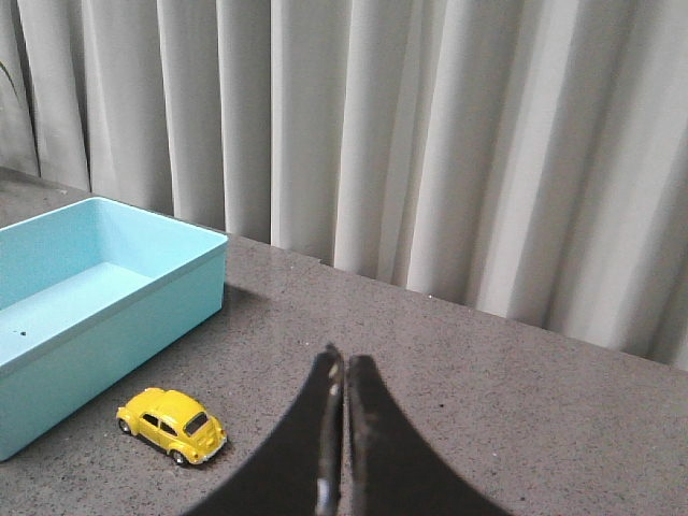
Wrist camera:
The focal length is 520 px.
[INFO] point 397,124 depth value (meters): 0.718
[INFO] point 475,288 depth value (meters): 0.756
[INFO] point 656,18 depth value (meters): 0.547
